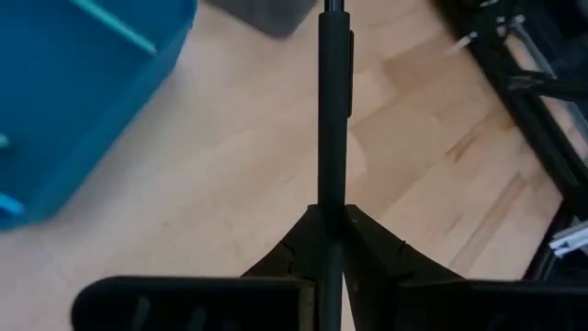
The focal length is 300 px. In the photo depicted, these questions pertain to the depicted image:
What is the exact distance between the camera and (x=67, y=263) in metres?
0.187

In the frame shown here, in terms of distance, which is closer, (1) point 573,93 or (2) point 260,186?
(2) point 260,186

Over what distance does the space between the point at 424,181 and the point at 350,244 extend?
29.8cm

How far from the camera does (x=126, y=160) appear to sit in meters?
0.219

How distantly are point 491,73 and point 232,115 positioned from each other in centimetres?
43.0

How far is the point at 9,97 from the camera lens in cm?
19.7

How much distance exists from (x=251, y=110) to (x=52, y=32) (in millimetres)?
158

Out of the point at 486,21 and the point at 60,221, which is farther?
the point at 486,21

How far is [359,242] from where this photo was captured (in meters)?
0.075

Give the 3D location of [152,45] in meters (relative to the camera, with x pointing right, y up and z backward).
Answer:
(-0.120, 0.103, -0.246)

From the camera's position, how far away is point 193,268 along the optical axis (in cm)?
21.7

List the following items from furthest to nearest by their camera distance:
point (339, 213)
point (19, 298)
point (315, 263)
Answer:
point (19, 298)
point (339, 213)
point (315, 263)

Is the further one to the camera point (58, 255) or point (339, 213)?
point (58, 255)

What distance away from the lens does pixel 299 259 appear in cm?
6.5

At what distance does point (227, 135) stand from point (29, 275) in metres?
0.159

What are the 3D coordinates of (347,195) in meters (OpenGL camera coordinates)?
(0.051, -0.027, -0.295)

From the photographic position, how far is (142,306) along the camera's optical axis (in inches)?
1.39

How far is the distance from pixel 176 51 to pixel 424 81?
0.319 m

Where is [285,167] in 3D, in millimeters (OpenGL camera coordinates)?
(-10, 1, -274)

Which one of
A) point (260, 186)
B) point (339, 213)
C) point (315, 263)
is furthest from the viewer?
point (260, 186)

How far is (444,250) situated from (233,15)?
0.336 metres

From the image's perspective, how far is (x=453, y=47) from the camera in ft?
1.504

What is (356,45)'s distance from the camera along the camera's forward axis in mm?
363
